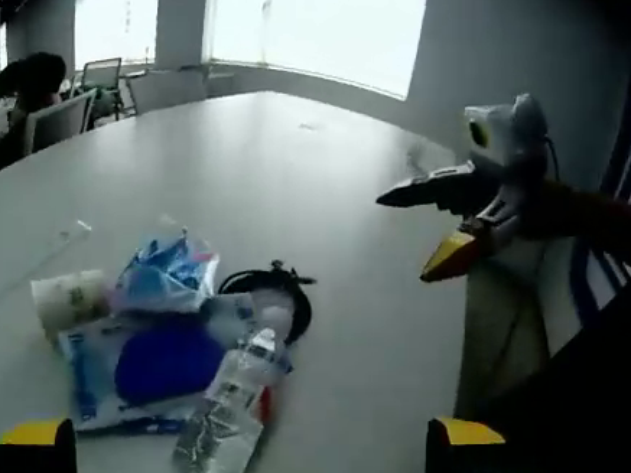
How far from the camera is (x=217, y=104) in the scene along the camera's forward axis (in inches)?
45.48

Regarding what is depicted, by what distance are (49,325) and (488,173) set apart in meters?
0.483

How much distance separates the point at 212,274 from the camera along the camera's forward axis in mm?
360

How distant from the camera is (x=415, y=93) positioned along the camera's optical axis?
1.826 m

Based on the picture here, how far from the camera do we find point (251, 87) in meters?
2.365

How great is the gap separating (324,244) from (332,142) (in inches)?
20.28

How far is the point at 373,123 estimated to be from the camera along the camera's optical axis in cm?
122.9

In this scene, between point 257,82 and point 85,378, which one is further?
point 257,82

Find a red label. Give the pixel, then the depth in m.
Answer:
(266, 405), 0.222 m

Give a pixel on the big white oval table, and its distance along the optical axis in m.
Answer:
(324,188), 0.646 m

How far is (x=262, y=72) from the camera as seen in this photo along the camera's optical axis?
227.2 cm

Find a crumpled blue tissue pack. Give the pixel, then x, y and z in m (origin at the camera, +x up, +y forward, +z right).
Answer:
(165, 274), at (-0.036, 0.281, -0.151)

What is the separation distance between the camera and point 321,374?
308mm

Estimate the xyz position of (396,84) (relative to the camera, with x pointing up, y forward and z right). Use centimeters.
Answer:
(108.7, 194.1, 60.2)

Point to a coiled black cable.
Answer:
[270, 303]

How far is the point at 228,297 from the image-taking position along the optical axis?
1.097ft

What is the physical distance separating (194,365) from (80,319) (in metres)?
0.138

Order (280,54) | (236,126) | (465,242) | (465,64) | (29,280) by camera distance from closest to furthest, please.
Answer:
(465,242) → (29,280) → (236,126) → (465,64) → (280,54)

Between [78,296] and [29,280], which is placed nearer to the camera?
[78,296]

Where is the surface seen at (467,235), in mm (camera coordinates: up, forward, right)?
(4, 214, 116)

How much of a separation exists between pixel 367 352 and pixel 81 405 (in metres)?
0.324

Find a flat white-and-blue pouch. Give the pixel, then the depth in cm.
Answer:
(127, 364), 24.9 cm
